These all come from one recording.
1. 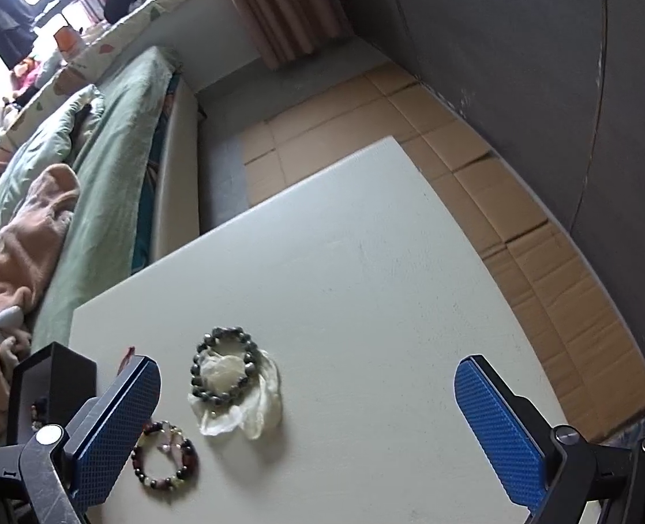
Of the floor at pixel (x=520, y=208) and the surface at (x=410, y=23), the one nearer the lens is the floor at pixel (x=520, y=208).
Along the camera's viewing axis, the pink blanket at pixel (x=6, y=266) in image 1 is forty-three centimetres out.
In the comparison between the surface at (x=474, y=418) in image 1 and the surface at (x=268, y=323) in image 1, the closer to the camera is the surface at (x=474, y=418) in image 1.
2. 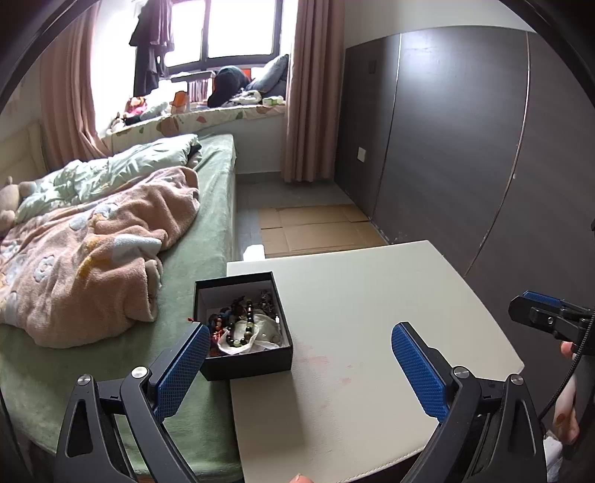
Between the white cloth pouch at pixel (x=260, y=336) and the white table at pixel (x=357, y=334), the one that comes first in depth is the white cloth pouch.
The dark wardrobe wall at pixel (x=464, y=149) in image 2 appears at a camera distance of sixty centimetres.
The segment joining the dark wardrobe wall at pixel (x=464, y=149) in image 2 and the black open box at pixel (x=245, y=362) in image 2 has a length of ninety-one centimetres.
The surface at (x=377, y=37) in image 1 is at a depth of one hundred twenty-two centimetres.
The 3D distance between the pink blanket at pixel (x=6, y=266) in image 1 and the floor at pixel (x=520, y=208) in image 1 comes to one hundred four centimetres.
